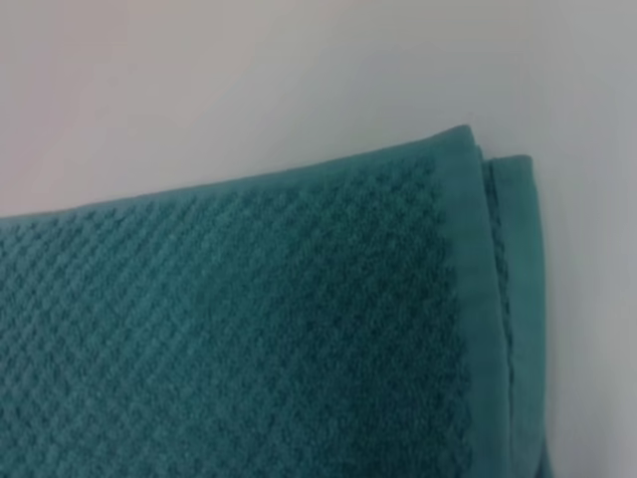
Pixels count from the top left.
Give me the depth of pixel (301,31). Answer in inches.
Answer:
8.2 inches
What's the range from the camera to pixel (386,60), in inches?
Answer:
7.9 inches
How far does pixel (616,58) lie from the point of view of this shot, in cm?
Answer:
19.3 centimetres
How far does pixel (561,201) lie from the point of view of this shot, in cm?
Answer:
18.0 centimetres
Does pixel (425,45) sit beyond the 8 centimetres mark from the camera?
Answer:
yes
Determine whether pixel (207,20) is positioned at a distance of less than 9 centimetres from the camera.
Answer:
no
